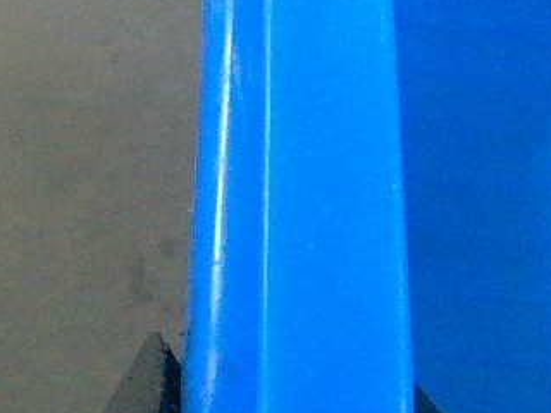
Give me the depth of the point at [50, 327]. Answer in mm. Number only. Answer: 399
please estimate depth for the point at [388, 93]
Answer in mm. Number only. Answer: 75
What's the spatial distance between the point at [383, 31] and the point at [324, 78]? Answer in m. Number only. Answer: 0.009
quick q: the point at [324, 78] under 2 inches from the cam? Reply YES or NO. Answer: NO.
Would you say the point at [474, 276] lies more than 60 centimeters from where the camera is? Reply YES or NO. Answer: NO.
